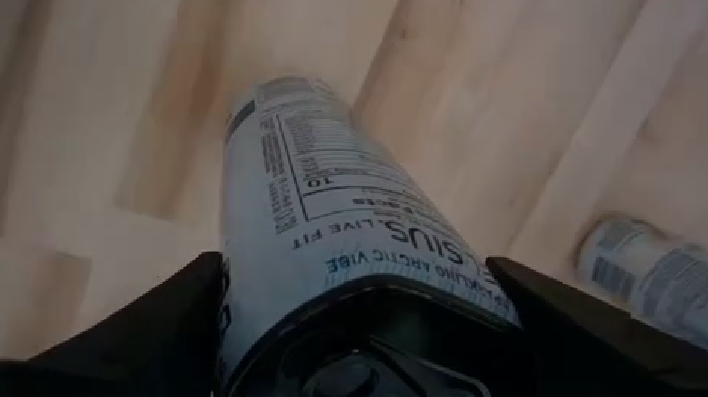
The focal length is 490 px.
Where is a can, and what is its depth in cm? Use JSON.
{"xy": [376, 373], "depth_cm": 7.8}
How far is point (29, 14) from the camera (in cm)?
19.3
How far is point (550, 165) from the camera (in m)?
0.296
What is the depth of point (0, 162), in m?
0.208
